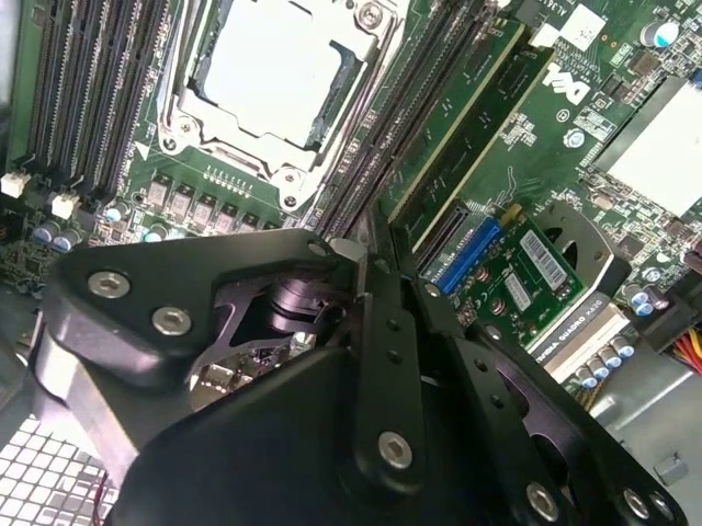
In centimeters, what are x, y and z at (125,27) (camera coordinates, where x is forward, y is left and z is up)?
(16.0, 8.3, 8.6)

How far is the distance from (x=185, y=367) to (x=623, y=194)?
201 millimetres

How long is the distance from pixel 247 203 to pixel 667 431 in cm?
23.3

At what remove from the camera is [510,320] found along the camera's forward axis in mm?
162

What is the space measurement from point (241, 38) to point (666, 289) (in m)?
0.233

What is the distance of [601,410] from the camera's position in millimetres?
249

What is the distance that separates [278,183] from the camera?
190 millimetres

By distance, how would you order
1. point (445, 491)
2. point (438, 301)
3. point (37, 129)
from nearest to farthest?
point (445, 491), point (438, 301), point (37, 129)

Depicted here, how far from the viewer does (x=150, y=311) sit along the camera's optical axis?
0.238 ft

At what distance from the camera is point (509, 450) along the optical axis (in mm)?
75

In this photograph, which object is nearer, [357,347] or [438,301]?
[357,347]

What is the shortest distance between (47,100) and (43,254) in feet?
0.269

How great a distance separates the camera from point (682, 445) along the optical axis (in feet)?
0.672

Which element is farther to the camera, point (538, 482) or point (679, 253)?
point (679, 253)

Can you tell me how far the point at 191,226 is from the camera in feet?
0.671

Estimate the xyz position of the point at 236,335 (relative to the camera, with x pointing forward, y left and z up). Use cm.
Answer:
(10.4, 2.7, -1.8)

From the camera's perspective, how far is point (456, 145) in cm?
17.5
